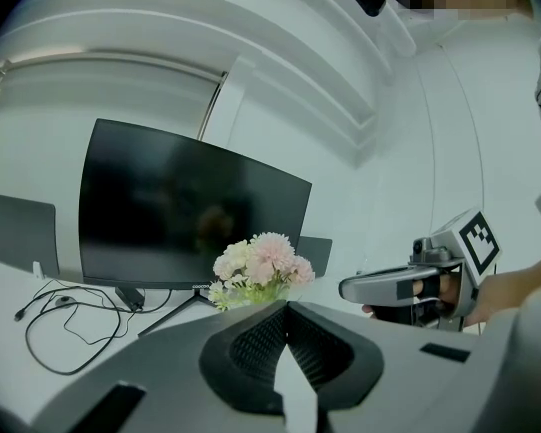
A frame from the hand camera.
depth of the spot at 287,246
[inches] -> It's 8 in away.
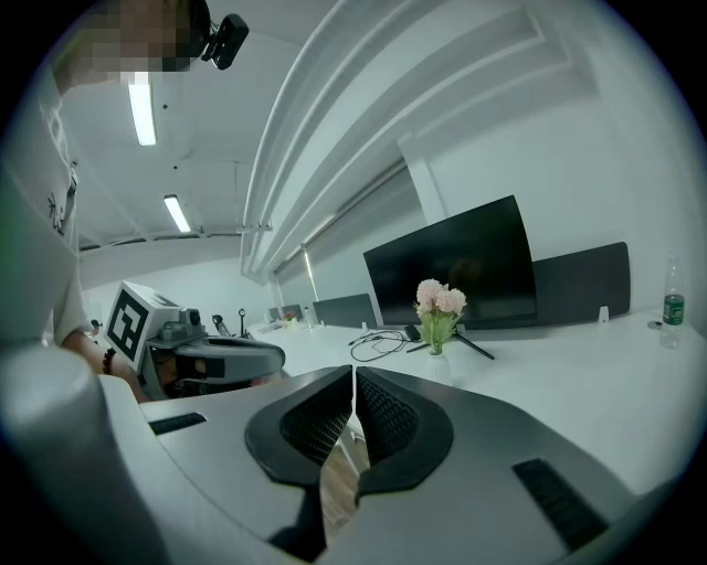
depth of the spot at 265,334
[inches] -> It's 67 in away.
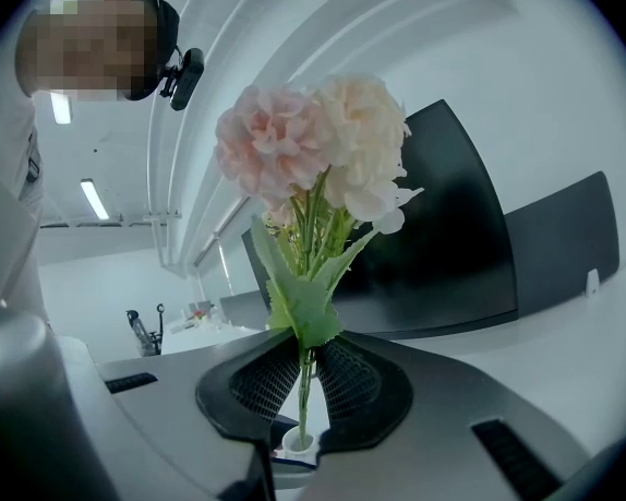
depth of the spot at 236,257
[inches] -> It's 60 in away.
